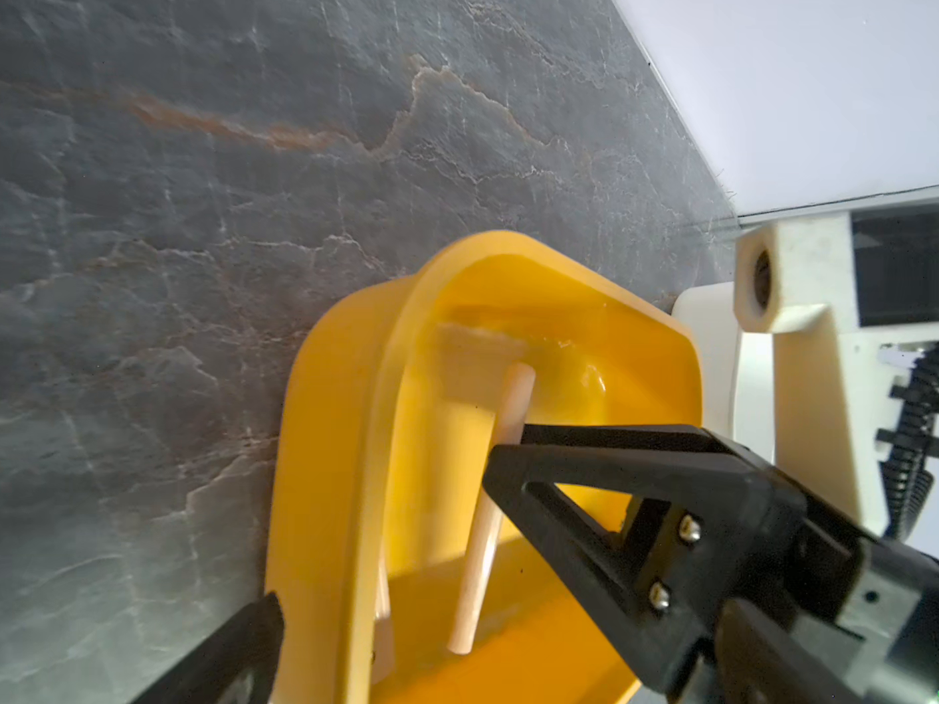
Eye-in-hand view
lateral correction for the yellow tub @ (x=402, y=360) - Left
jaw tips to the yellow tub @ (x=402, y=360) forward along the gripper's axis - 2.3 cm
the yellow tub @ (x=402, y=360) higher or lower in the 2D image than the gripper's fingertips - Higher
